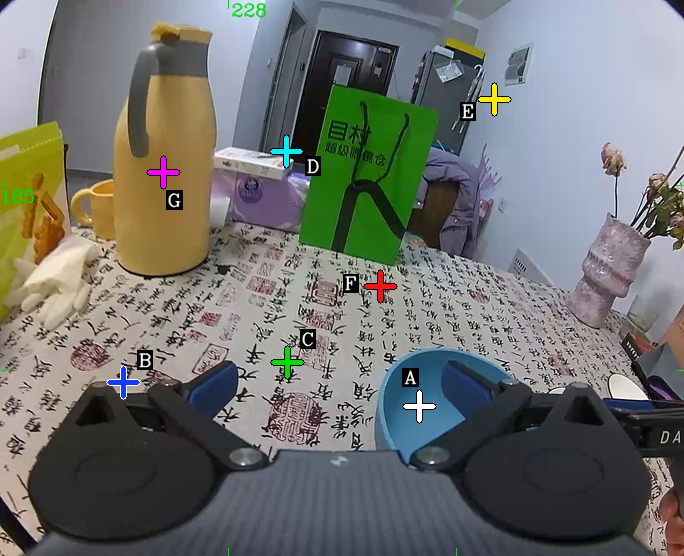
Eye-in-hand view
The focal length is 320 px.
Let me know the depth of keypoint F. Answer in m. 0.50 metres
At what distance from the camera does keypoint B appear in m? 0.24 metres
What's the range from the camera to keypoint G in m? 0.32 metres
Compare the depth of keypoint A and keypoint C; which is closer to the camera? keypoint A
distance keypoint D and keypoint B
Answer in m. 4.72 metres
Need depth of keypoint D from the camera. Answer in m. 4.43 metres
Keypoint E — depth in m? 2.13 metres
